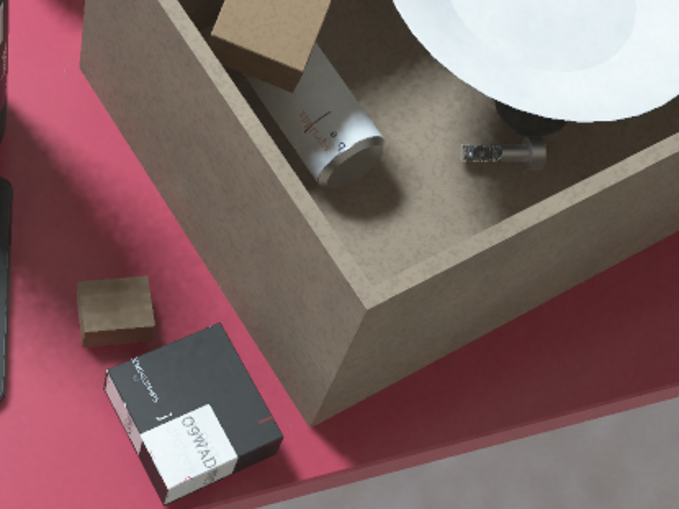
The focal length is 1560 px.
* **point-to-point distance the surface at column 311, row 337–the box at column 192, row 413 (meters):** 0.088
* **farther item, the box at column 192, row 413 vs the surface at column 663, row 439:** surface at column 663, row 439
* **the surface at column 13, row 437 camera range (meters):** 0.932
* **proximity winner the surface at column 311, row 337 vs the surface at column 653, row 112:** surface at column 311, row 337
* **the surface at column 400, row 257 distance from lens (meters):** 1.040
